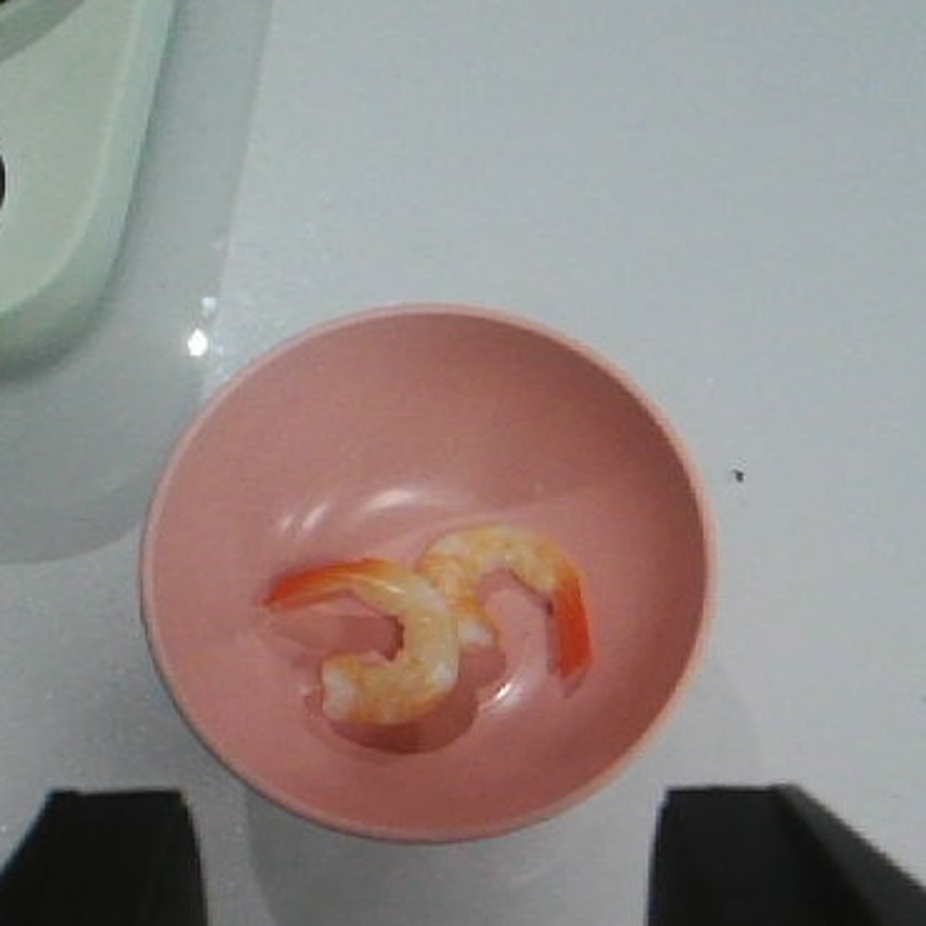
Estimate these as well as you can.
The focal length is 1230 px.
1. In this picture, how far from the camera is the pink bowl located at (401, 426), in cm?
34.1
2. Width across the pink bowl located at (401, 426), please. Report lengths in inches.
5.2
